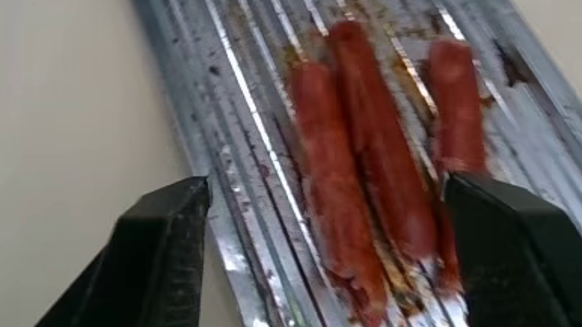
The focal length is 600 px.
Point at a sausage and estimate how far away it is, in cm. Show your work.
Position in the image: (332, 187)
Opposite edges: (308, 203), (361, 190)
Apparent size = √((361 - 308)² + (203 - 190)²) = 55 px
True size ≈ 1.7 cm
Distance = focal length · true size / apparent size = 600 · 1.7 / 55 = 18.5 cm
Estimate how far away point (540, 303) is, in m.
0.066
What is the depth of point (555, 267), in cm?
6.7
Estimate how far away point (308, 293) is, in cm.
19.2
